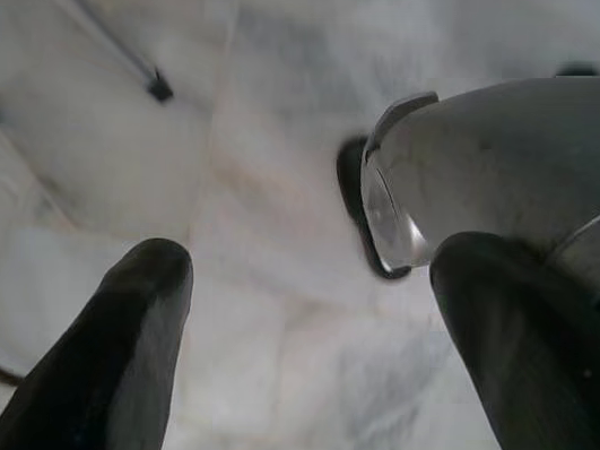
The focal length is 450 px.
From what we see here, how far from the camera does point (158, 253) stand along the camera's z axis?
9.0 cm

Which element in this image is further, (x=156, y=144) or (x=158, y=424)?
(x=156, y=144)

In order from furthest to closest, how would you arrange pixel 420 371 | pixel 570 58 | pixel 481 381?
1. pixel 420 371
2. pixel 570 58
3. pixel 481 381

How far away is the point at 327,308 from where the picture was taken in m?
0.626

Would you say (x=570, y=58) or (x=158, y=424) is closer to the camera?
(x=158, y=424)

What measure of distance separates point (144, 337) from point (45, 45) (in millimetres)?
613

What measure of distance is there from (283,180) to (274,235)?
75 mm

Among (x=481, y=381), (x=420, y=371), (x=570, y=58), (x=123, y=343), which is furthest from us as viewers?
(x=420, y=371)

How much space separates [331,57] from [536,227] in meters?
0.498

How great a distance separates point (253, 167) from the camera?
0.587m

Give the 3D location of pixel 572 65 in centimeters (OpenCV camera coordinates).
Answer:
(32.1, -18.8, 54.8)

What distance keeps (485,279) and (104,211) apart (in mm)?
602

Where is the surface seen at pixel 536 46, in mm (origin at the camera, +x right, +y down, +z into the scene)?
(277, -208, 545)

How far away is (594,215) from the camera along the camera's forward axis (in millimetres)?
89

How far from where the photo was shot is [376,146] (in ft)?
0.922

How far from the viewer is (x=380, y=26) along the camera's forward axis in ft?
1.785

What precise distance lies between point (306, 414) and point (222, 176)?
1.226 feet

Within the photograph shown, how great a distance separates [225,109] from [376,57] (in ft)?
0.636

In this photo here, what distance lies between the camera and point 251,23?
54.7cm

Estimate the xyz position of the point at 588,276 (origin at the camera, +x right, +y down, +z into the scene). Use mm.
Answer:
(53, 9, 83)

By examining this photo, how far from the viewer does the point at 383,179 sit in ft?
0.743

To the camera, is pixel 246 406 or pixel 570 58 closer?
pixel 570 58

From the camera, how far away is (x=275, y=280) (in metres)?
0.620
